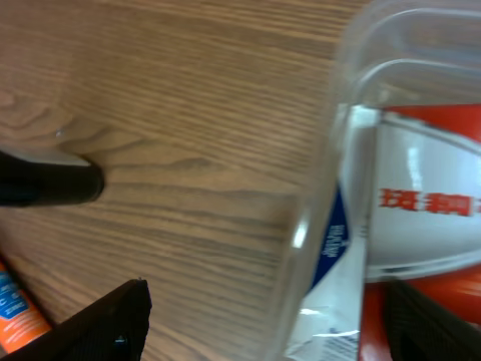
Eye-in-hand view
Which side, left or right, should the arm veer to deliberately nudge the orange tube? Left
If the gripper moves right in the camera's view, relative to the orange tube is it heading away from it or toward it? Away from it
